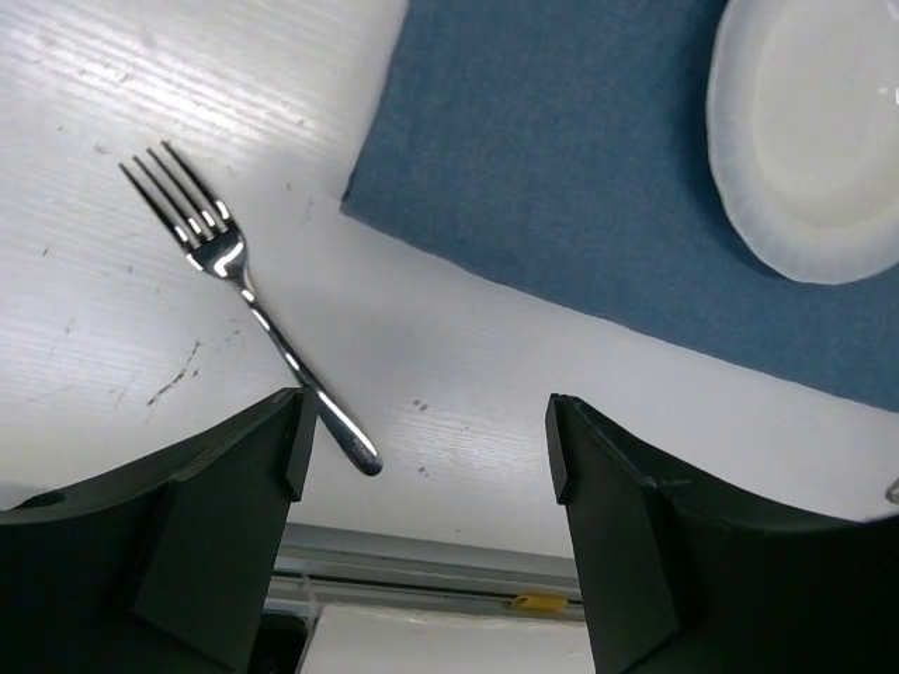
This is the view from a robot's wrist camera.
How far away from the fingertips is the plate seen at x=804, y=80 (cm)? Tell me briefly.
approx 30.6 cm
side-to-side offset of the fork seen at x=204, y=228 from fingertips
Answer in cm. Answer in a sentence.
My estimate is 10.5 cm left.
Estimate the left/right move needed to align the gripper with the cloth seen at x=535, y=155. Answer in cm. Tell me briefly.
4.8 cm right, approximately.
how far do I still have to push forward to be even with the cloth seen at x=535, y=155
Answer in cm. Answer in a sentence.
I'd say 16.6 cm.
